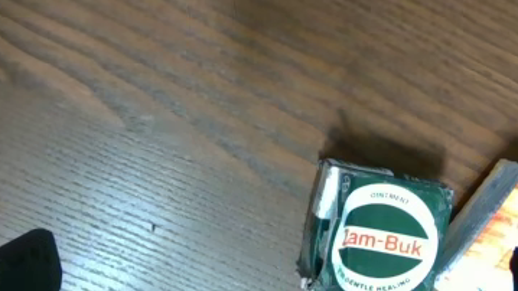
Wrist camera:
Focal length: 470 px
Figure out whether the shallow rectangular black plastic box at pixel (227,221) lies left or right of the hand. not visible
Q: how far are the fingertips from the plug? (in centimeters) not in the image
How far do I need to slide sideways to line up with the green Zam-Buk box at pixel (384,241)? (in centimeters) 4.8 centimeters to the right
